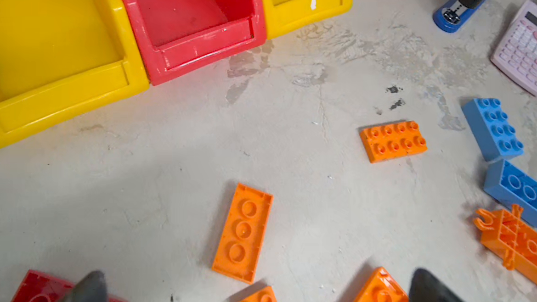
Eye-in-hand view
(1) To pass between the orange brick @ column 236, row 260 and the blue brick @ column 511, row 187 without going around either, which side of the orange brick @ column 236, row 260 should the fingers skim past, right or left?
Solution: Right.
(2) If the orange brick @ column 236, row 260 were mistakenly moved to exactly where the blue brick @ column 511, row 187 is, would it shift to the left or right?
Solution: Right.
